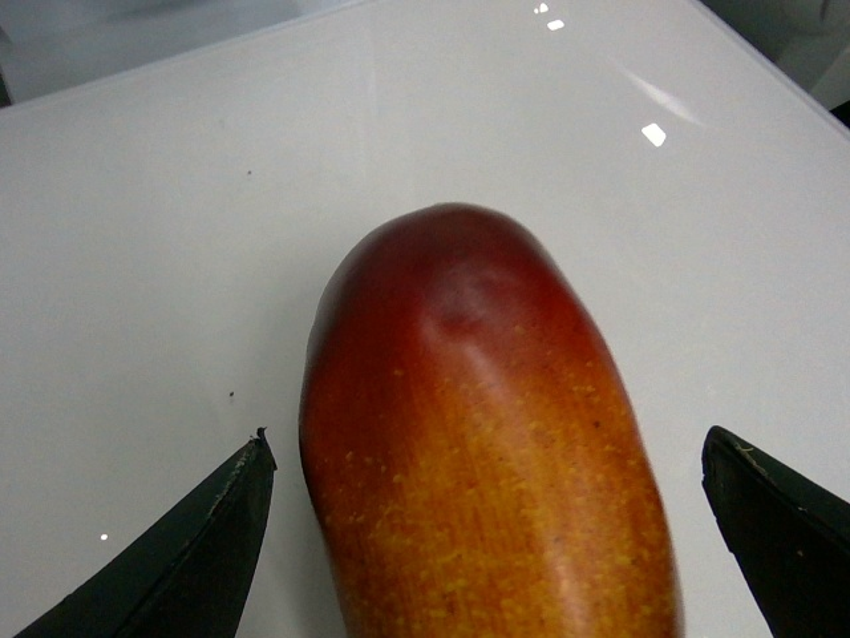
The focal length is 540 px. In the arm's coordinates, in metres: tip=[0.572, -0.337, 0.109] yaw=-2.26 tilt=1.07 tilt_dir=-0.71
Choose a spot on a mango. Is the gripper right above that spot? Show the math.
Mango: pixel (478, 453)
Where the gripper would land: (484, 451)
Offset right in the picture ~ -0.003 m
Offset up in the picture ~ -0.008 m
Picture right, in the arm's axes = (cos(yaw), sin(yaw)) = (cos(-2.26), sin(-2.26)) = (-0.636, -0.772)
Picture up, in the arm's axes = (-sin(yaw), cos(yaw)) = (0.772, -0.636)
Move = offset right * picture right + offset up * picture up = -0.003 * (-0.636, -0.772) + (-0.008) * (0.772, -0.636) = (-0.004, 0.007) m
Target = tip + move = (0.572, -0.337) + (-0.004, 0.007) = (0.568, -0.330) m
Length of the move = sqrt((-0.004)**2 + 0.007**2) = 0.008 m
Lined up (within 0.02 m)? 0.008 < 0.02, so yes
